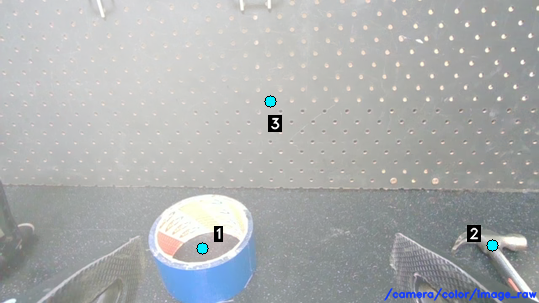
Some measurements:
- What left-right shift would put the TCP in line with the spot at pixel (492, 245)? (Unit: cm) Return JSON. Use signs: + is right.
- {"right_cm": 21.0}
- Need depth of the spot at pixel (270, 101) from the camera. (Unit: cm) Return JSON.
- {"value_cm": 32.6}
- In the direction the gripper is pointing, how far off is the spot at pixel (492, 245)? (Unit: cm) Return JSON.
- {"value_cm": 11.8}
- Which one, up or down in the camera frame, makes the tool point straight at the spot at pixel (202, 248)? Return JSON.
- {"value": "down"}
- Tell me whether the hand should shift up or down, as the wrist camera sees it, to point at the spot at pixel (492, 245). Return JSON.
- {"value": "down"}
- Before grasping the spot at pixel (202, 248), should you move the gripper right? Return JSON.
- {"value": false}
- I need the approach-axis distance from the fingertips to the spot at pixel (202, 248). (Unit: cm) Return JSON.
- {"value_cm": 13.1}
